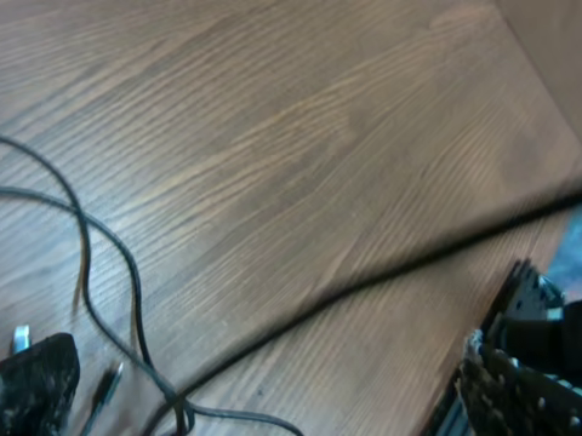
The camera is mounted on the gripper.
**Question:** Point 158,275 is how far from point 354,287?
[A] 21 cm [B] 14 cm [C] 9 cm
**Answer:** A

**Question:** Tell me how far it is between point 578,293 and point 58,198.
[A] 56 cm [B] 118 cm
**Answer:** B

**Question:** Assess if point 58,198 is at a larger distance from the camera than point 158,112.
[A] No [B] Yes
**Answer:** A

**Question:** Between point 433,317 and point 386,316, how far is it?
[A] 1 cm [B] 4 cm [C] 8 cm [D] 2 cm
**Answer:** C

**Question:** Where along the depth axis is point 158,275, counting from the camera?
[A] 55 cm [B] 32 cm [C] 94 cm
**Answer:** B

